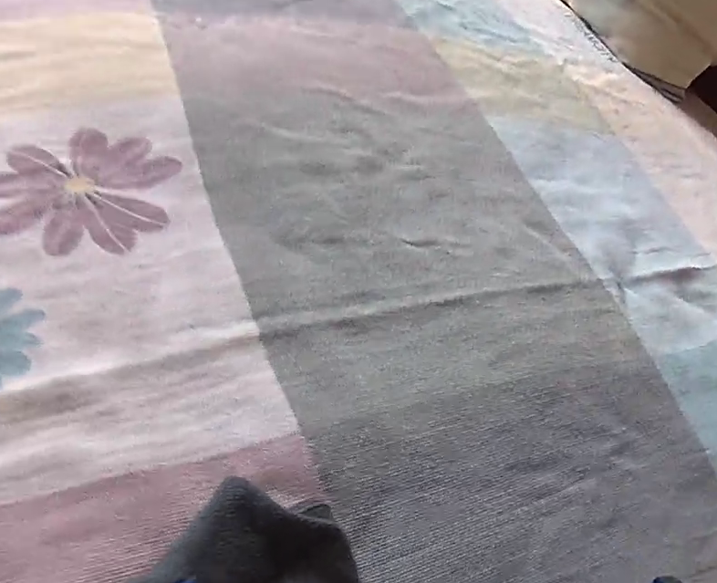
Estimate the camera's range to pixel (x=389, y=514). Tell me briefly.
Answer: About 27.2 cm from the camera.
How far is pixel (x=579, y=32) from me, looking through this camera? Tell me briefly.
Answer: Maybe 79.1 cm.
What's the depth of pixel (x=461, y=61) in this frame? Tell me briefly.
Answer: Roughly 58.1 cm from the viewpoint.
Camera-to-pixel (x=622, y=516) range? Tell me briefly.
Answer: Approximately 31.5 cm.
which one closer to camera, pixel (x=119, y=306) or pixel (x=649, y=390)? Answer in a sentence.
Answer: The closer one is pixel (x=119, y=306).
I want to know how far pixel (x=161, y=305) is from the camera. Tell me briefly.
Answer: 30.6 cm from the camera.
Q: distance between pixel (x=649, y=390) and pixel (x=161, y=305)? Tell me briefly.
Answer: Estimated: 28.2 cm.
